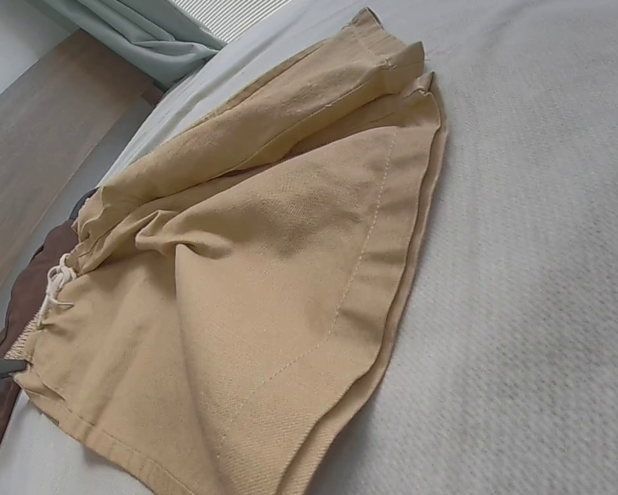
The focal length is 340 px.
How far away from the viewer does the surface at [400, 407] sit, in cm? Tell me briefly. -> The distance from the camera to the surface at [400, 407] is 8.4 centimeters.
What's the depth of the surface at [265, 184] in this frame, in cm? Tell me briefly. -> The camera is separated from the surface at [265, 184] by 15.9 centimeters.
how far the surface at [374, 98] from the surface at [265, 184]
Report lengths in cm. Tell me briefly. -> distance from the surface at [374, 98] to the surface at [265, 184] is roughly 7.0 centimeters
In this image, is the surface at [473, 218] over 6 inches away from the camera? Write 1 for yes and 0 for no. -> 0
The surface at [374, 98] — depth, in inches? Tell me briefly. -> The depth of the surface at [374, 98] is 6.6 inches.
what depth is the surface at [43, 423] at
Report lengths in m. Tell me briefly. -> The distance between the lens and the surface at [43, 423] is 0.240 meters.
